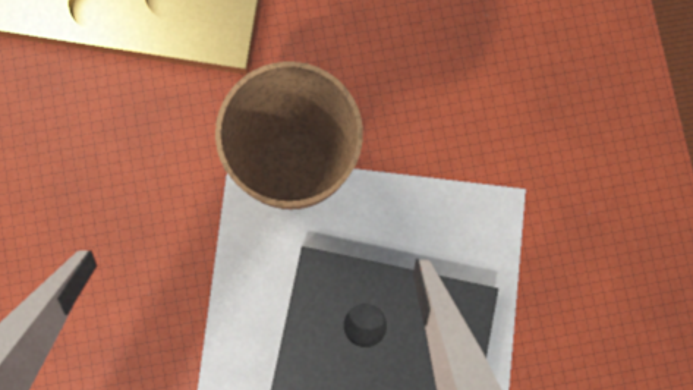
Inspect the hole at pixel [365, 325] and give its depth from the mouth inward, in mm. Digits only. 16
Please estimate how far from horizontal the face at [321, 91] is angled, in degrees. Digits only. 87
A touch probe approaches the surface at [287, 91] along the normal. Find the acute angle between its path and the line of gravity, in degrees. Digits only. 85
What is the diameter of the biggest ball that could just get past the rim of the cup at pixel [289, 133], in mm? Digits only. 79
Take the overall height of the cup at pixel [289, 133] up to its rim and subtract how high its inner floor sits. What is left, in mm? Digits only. 99
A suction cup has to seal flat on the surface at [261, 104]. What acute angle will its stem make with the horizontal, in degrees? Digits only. 6
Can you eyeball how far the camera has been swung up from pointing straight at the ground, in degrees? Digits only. 9
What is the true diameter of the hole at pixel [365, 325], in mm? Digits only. 32
